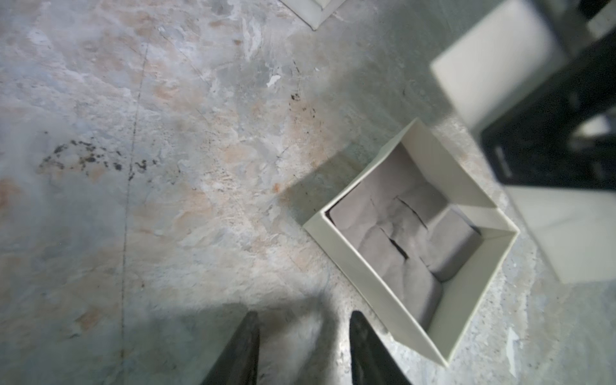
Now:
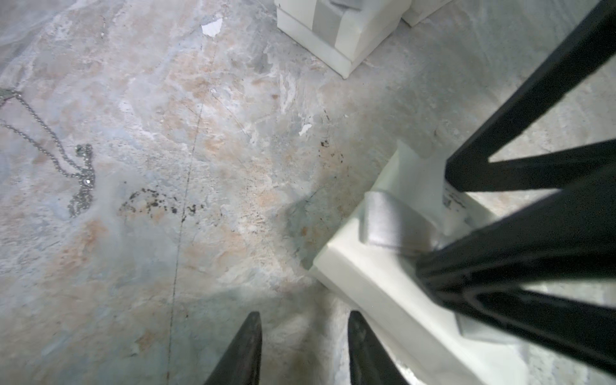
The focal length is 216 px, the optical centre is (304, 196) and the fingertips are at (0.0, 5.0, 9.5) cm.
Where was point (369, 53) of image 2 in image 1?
[339, 5]
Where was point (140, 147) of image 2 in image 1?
[64, 90]
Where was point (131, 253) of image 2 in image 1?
[61, 218]
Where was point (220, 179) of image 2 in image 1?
[176, 131]
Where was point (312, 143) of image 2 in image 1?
[282, 95]
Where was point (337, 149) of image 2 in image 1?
[309, 103]
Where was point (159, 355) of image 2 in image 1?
[109, 332]
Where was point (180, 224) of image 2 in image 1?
[126, 183]
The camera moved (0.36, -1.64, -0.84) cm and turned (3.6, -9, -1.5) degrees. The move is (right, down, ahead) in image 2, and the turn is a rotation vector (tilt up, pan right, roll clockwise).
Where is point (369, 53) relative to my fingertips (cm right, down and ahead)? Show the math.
Match in image 1: (339, 5)
Lens distortion: small
Corrected for the turn = (339, 5) rotated by (-3.6, 9, 1.5) degrees = (377, 23)
Disparity in y = 23 - 53 = -30 px
Pixels from centre = 23 - 196 = -173 px
Depth = (focal length * move down - pixels from centre * move ahead) / disparity = (216 * (-1.64) - (-173) * (-0.84)) / (-30) = (-354.24 - 145.32) / (-30) = -499.56 / (-30) = 16.7 cm
Right of the camera: about 5.0 cm
Down from the camera: about -10.4 cm
From the fingertips = (right, down, depth) - fingertips = (5.0, -10.4, 16.7) - (0.0, 5.0, 9.5) = (5.0, -15.4, 7.2) cm
Would the fingertips close on that exact spot? no
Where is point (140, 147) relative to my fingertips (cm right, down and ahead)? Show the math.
Match in image 1: (64, 90)
Lens distortion: small
Corrected for the turn = (64, 90) rotated by (-3.6, 9, 1.5) degrees = (136, 115)
Disparity in y = 115 - 147 = -32 px
Pixels from centre = 115 - 196 = -81 px
Depth = (focal length * move down - pixels from centre * move ahead) / disparity = (216 * (-1.64) - (-81) * (-0.84)) / (-32) = (-354.24 - 68.04) / (-32) = -422.28 / (-32) = 13.2 cm
Right of the camera: about -10.0 cm
Down from the camera: about -2.8 cm
From the fingertips = (right, down, depth) - fingertips = (-10.0, -2.8, 13.2) - (0.0, 5.0, 9.5) = (-10.0, -7.8, 3.7) cm
Would the fingertips close on that exact spot? no
